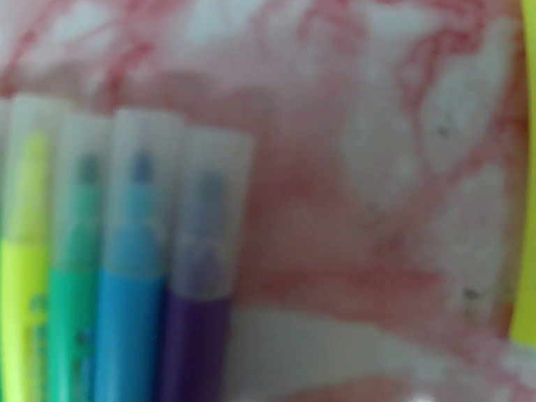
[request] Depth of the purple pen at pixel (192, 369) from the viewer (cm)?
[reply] 10.0 centimeters from the camera.
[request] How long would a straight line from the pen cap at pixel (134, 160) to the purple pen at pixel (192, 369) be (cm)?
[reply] ~4.8 centimeters
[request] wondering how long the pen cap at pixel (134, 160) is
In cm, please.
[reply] About 3.7 centimeters.
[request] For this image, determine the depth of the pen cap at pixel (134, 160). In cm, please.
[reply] Maybe 10.1 centimeters.
